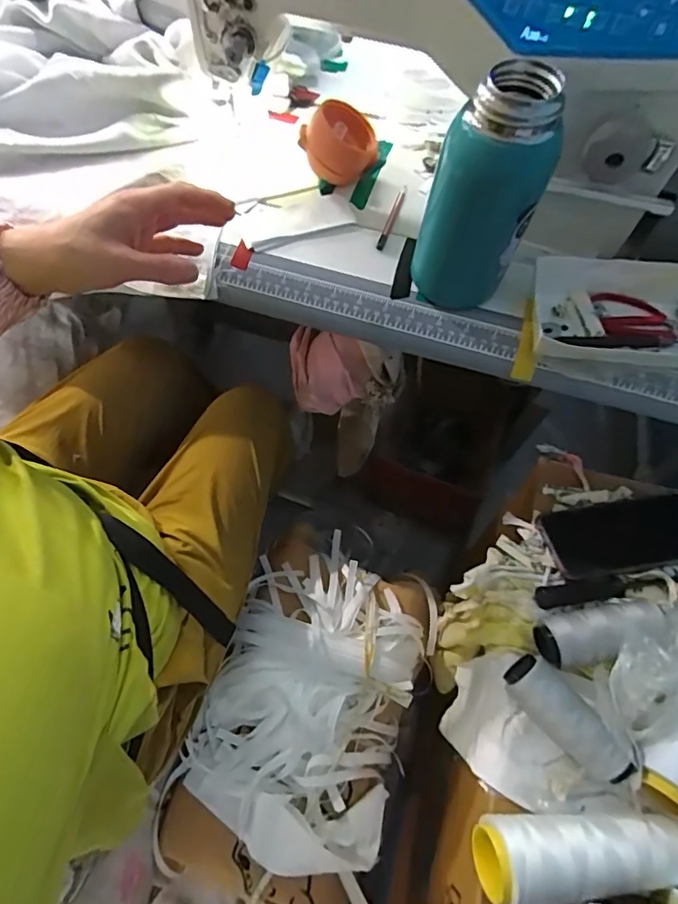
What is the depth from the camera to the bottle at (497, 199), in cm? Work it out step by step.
Edges: (539, 61), (433, 306)
Actual size across the view ≈ 20.9 cm
Size in pixels = √((539 - 433)² + (306 - 61)²) = 267 px
Focal length ≈ 510 px
Distance from the camera = focal length × actual size / size in pixels = 510 × 20.9 / 267 = 39.9 cm
